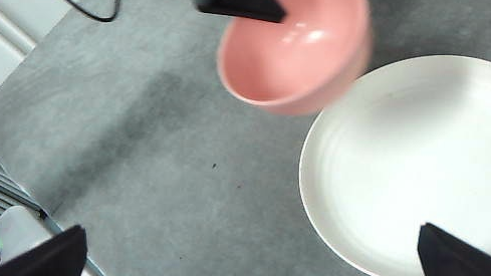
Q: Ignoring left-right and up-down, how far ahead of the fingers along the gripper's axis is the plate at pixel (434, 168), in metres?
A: 0.225 metres.
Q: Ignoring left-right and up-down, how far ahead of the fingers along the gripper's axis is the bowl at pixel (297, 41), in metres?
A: 0.305 metres.
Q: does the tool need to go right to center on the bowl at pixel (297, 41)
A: Yep.
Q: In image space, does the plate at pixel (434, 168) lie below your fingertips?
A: Nope.
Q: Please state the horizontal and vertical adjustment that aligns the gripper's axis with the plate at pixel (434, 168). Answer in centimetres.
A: Right: 14.6 centimetres; down: 8.9 centimetres.
